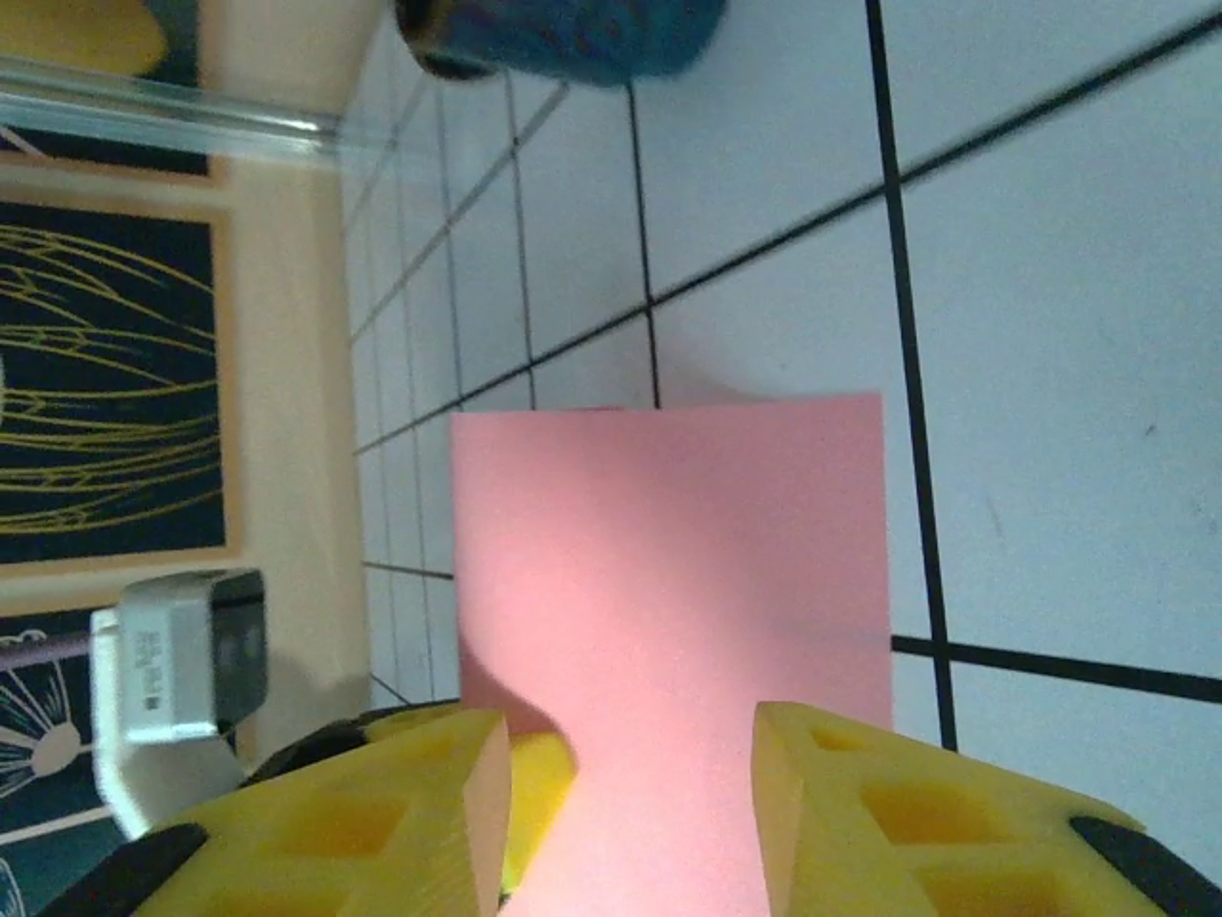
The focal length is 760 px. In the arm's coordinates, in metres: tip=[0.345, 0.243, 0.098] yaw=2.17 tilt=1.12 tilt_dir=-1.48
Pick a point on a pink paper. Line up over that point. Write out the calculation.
Pink paper: pixel (757, 558)
Where the gripper would land: (1058, 644)
Error right in the image ≈ -0.076 m
Error up in the image ≈ 0.008 m
Image right, in the arm's axes = (cos(yaw), sin(yaw)) = (cos(2.17), sin(2.17)) = (-0.564, 0.826)
Image up, in the arm's axes = (-sin(yaw), cos(yaw)) = (-0.826, -0.564)
Move = error right × image right + error up × image up = -0.076 × (-0.564, 0.826) + 0.008 × (-0.826, -0.564) = (0.036, -0.067) m
Target = tip + move = (0.345, 0.243) + (0.036, -0.067) = (0.381, 0.176) m
Length of the move = √(0.036² + (-0.067)²) = 0.076 m
Lined up to begin with (within 0.02 m)? 0.076 ≥ 0.02, so no
